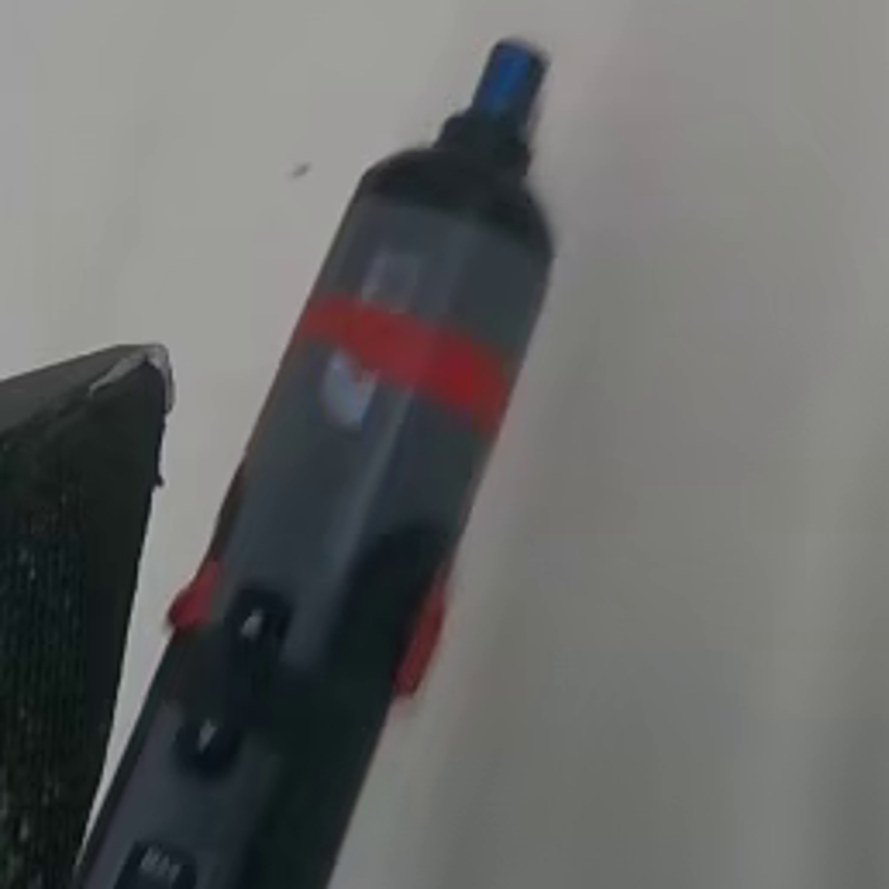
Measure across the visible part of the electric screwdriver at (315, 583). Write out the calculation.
Actual size ≈ 3.2 cm
Endpoints: (213, 541), (436, 633)
Size in the image = √((436 − 213)² + (633 − 541)²) = 241 px
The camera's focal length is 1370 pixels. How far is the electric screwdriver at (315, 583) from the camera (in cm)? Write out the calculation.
Depth = focal length × actual size ÷ size in the image = 1370 × 3.2 ÷ 241 = 18.2 cm
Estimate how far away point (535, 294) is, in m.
0.200
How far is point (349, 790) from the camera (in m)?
0.168
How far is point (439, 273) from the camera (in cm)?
18.8
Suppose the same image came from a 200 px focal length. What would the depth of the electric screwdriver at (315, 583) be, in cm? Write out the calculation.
Depth = focal length × actual size ÷ size in the image = 200 × 3.2 ÷ 241 = 2.7 cm
